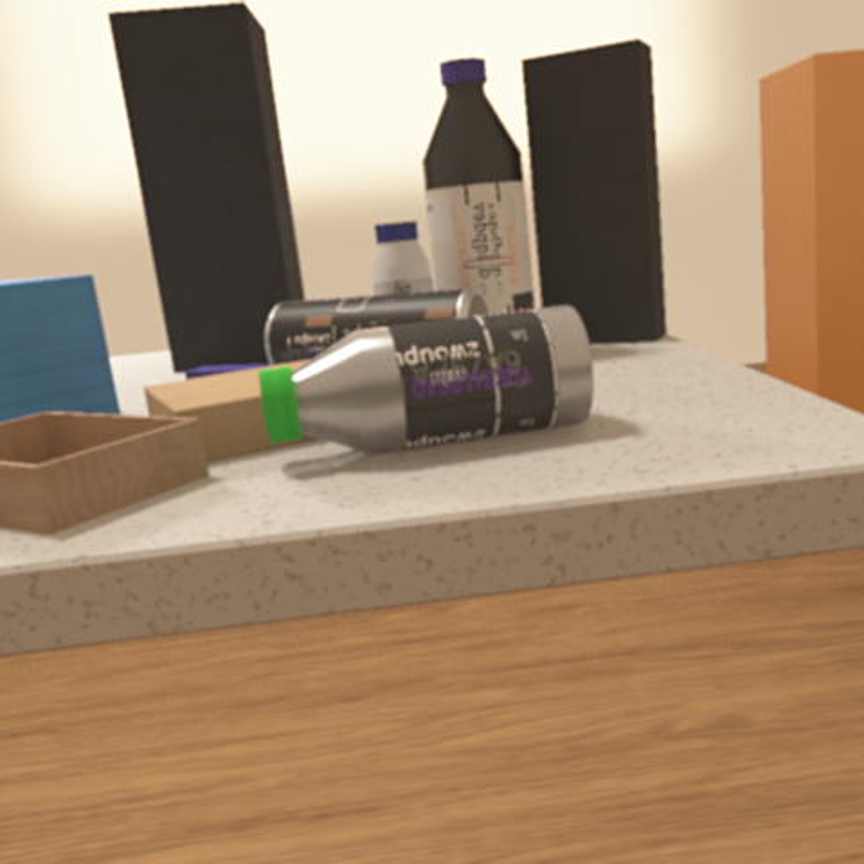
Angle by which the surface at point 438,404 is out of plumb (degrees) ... 9
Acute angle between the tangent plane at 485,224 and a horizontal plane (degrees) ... 90
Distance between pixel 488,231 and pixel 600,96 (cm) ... 12.0
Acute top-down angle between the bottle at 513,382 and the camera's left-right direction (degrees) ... 10
